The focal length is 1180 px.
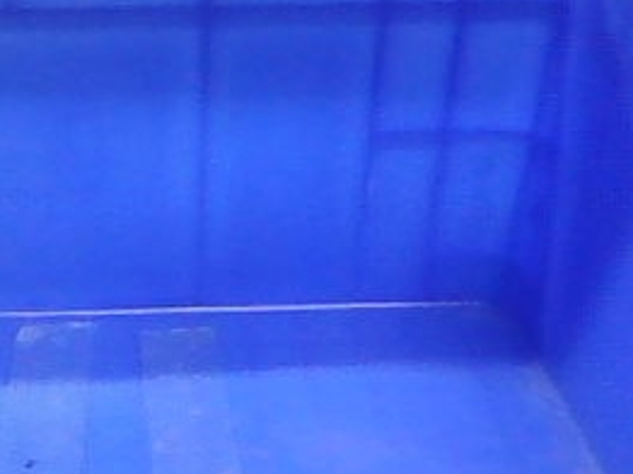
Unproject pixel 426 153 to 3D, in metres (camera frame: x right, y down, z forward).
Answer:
(0.040, -0.031, 0.448)

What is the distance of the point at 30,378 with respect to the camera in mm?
424

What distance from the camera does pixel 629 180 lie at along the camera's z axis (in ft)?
1.254

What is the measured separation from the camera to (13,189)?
0.431 meters

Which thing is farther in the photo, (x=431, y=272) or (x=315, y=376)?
(x=431, y=272)

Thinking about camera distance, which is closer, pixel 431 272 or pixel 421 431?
pixel 421 431

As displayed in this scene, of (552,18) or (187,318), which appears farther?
(187,318)

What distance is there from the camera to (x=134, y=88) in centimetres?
41.9

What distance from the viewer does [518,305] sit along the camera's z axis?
0.466 m

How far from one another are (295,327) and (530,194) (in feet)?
0.331

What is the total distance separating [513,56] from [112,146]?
0.147 metres

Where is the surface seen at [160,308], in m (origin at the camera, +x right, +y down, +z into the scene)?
(-0.062, 0.028, 0.464)

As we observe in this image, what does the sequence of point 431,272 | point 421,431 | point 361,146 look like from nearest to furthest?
point 421,431 < point 361,146 < point 431,272

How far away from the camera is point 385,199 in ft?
1.492

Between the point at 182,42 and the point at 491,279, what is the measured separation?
6.17 inches

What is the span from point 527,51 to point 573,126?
33mm

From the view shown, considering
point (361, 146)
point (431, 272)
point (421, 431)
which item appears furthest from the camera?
point (431, 272)

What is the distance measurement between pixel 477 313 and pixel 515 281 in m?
0.021

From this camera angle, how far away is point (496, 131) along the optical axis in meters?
0.448

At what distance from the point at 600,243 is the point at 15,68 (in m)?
0.207

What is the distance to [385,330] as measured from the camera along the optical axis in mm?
464

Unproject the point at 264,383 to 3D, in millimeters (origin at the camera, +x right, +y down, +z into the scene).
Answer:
(-19, 53, 431)

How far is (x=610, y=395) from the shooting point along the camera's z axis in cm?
39.2
